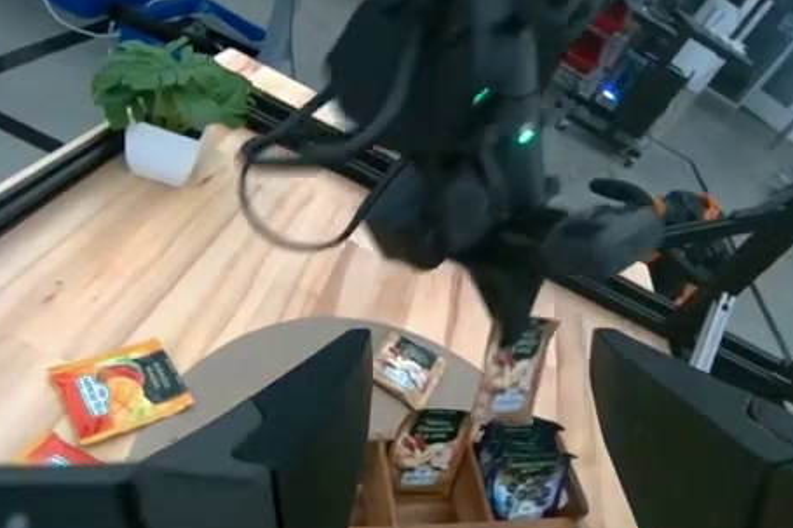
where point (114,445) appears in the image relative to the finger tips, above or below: below
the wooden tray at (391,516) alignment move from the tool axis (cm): 4 to the left / 24 down
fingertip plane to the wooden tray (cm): 20
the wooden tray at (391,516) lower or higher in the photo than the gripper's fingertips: lower
